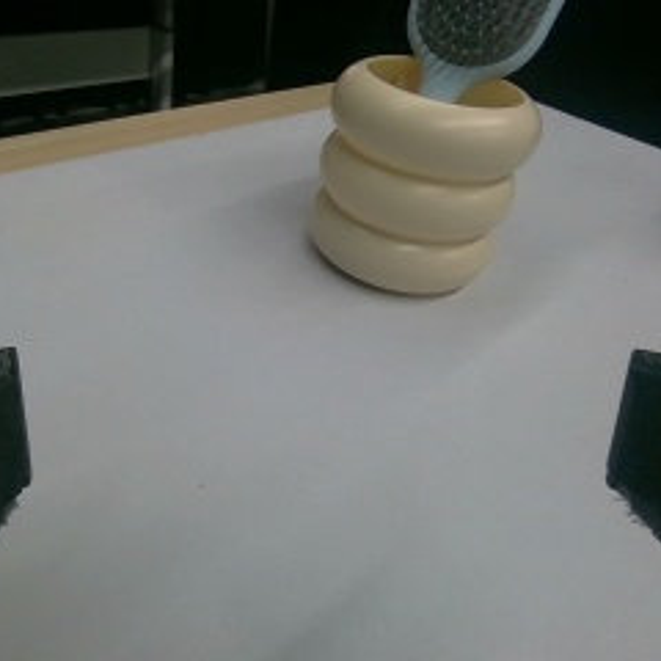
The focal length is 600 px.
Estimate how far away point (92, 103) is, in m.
2.10
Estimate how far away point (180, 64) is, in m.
2.21
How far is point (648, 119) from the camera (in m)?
0.63
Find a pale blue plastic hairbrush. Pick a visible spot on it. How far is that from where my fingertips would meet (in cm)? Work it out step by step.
Where the fingertips would meet: at (315, 370), depth ≈ 11.4 cm
Pale blue plastic hairbrush: at (477, 37), depth ≈ 28.7 cm
Ahead = object depth - fingertip depth = 28.7 - 11.4 = 17.3 cm
Right of the fingertips ≈ 9.3 cm
Down from the fingertips ≈ -14.9 cm
Distance = √(ahead² + right² + down²) = √(17.3² + 9.3² + (-14.9)²) = 24.7 cm
